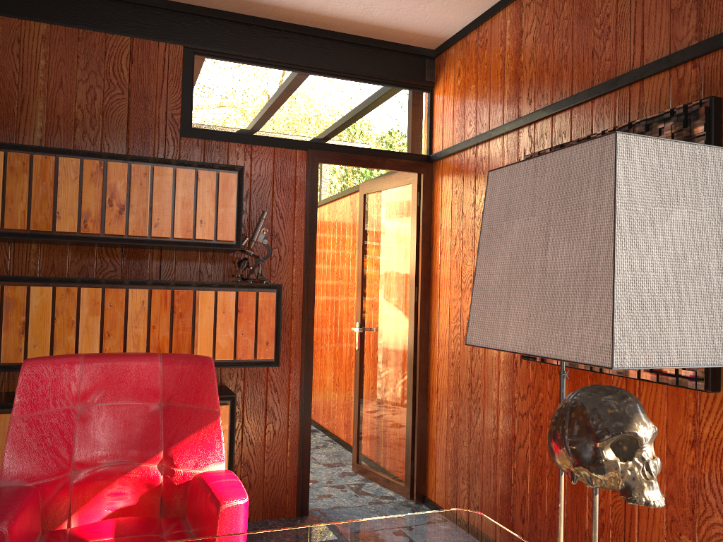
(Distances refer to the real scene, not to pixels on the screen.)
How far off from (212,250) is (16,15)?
137 centimetres

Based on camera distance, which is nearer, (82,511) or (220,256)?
(82,511)

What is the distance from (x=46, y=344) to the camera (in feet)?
8.43

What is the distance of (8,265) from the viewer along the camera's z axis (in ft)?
9.20

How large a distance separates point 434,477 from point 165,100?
242 centimetres

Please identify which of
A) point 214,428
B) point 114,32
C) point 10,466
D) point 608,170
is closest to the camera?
point 608,170

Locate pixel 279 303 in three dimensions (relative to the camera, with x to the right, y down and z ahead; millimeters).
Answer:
(-384, 151, 2950)

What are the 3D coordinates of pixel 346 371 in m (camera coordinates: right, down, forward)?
(-0.12, 0.77, 4.80)

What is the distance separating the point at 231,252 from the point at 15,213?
95 centimetres

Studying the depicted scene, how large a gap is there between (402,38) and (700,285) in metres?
2.99

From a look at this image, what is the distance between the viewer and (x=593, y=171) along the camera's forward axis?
2.49ft

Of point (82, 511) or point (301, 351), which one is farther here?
point (301, 351)

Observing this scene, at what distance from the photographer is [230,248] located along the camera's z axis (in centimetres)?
287

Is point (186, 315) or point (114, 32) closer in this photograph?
point (186, 315)

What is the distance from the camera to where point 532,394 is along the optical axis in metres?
2.66

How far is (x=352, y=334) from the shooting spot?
15.4 feet

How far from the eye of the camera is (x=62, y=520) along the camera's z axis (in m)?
1.86

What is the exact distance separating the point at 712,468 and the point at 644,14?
59.1 inches

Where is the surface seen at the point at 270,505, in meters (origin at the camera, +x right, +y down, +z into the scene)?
(-0.47, 1.20, 3.21)

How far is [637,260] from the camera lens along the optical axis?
72 centimetres

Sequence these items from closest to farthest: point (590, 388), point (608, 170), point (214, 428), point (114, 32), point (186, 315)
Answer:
point (608, 170) < point (590, 388) < point (214, 428) < point (186, 315) < point (114, 32)

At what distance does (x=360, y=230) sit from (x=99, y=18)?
1.95 metres

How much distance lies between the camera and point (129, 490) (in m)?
1.97
